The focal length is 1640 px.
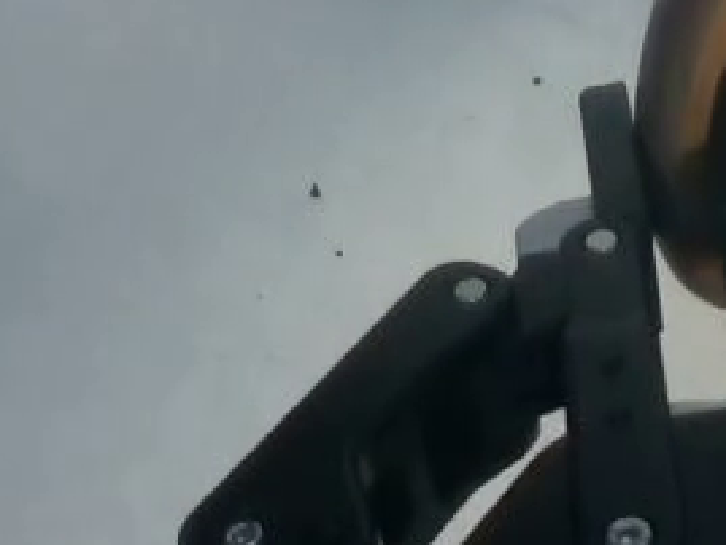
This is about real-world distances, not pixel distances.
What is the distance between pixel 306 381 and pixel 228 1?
10.8 cm

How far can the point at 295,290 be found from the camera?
1.397 feet

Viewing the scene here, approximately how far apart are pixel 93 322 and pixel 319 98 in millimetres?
89

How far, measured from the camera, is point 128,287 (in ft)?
1.402

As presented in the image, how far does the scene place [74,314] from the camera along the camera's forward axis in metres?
0.433

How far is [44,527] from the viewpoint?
0.472 metres

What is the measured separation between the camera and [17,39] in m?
0.393

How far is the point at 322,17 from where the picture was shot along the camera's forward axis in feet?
1.269

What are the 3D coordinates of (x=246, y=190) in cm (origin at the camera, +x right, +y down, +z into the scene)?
(-2.9, -2.0, 41.1)

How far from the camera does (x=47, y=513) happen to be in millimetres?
469

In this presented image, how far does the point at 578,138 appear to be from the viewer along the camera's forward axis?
1.311ft

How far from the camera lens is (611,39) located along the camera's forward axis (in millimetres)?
386

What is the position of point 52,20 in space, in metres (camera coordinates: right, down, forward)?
(-0.071, -0.058, 0.390)

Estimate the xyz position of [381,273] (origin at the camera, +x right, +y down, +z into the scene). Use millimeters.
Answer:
(5, 0, 422)

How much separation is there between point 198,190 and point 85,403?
7.5 centimetres
